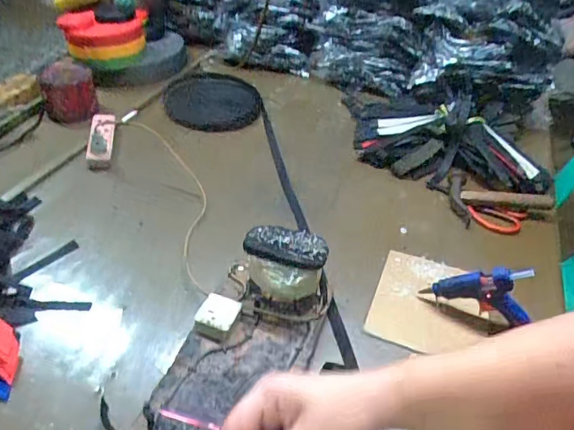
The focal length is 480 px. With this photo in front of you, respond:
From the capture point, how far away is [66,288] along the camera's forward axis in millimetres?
656

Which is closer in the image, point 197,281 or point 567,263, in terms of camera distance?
point 197,281

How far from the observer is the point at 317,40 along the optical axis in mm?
1088

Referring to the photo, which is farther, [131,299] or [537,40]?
[537,40]

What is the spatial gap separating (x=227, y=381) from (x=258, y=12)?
794 mm

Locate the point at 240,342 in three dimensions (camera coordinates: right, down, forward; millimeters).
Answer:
(-56, 154, 581)

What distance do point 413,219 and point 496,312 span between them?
24.6cm

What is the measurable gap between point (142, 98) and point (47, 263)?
16.84 inches

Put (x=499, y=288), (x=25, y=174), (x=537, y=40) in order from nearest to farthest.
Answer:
(x=499, y=288), (x=25, y=174), (x=537, y=40)

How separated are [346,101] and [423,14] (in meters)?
0.237

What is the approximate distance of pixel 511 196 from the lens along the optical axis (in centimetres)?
84.6

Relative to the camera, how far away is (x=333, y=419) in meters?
0.302

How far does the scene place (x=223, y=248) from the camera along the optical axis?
29.79 inches

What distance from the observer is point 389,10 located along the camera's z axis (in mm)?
1030

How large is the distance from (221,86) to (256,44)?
14.6 cm

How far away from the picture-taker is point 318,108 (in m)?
1.086

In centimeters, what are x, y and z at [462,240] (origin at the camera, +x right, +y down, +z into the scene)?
(30.8, 4.5, 84.6)

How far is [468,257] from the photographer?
884mm

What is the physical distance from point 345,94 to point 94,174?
1.904ft

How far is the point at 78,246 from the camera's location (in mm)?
718

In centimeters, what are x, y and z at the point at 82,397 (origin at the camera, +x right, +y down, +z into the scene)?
(-23.0, 20.5, 54.0)

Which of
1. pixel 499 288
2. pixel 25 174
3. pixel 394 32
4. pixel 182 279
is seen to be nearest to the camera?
pixel 499 288
